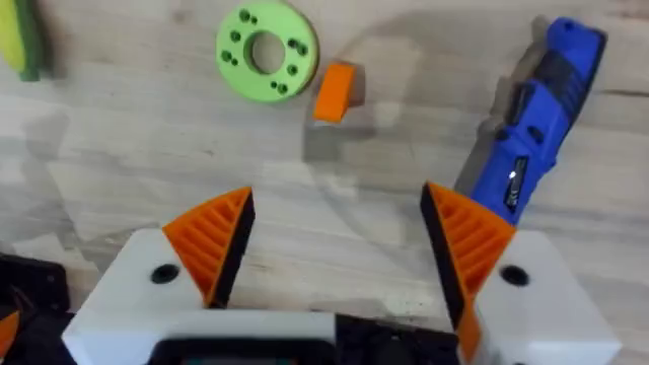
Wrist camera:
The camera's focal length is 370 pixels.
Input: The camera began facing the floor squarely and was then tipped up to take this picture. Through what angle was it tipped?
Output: 20°
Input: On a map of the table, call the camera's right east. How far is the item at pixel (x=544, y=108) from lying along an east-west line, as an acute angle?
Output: 71°
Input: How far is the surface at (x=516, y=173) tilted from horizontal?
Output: 9°
